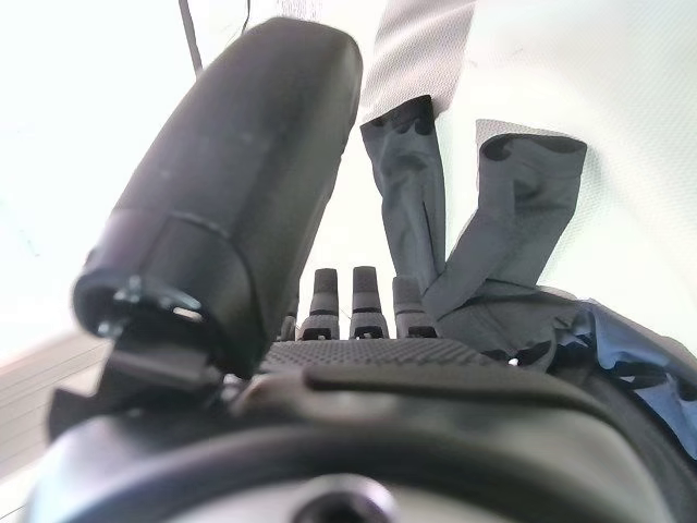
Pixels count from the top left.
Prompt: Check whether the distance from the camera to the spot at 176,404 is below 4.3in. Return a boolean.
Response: true

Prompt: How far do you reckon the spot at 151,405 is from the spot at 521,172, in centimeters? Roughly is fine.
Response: 34cm

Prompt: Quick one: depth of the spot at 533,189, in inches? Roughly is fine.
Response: 12in

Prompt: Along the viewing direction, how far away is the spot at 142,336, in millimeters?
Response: 53mm

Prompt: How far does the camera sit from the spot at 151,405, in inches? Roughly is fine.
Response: 2in

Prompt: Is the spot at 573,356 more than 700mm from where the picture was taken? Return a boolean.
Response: false

